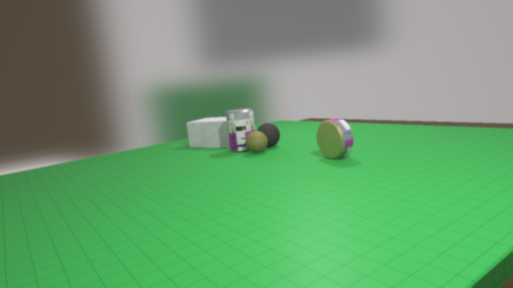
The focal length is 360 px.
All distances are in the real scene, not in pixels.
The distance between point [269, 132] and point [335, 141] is 0.24 meters.
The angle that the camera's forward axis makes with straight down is 80 degrees.
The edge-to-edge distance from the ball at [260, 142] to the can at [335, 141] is 0.15 meters.
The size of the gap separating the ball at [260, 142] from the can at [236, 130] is 0.01 meters.
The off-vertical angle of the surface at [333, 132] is 1 degree.
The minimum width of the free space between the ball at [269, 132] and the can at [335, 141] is 0.17 meters.
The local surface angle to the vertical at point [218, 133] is 0 degrees.
